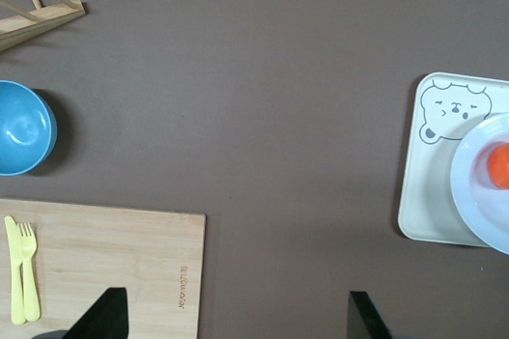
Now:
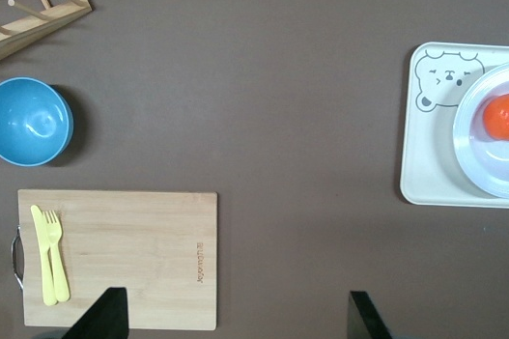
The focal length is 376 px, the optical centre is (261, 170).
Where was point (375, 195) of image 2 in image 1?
[371, 227]
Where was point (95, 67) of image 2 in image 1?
[84, 73]
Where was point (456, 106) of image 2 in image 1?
[460, 141]
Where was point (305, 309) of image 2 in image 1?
out of view
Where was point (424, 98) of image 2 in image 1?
[428, 129]
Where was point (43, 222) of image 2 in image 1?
[17, 235]
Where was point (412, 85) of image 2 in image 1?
[417, 115]
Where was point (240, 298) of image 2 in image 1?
[223, 327]
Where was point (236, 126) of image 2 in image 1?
[230, 145]
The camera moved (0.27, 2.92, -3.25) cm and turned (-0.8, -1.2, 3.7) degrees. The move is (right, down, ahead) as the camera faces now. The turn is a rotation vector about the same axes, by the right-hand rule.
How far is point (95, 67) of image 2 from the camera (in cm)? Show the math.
Match in image 1: (84, 73)
Lens distortion: small
Corrected for the turn = (84, 73) rotated by (0.8, 1.2, -3.7) degrees = (87, 80)
Shift in y = 80 - 67 = 13 px
Pixels from centre = 80 - 170 = -90 px
Depth = (focal length × move down - pixels from centre × move ahead) / shift = (376 × 2.92 - (-90) × (-3.25)) / 13 = (1097.92 - 292.5) / 13 = 805.42 / 13 = 62.0 cm
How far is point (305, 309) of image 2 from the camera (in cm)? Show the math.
Match in image 1: out of view, so can't triangulate
Depth ≈ 65.3 cm
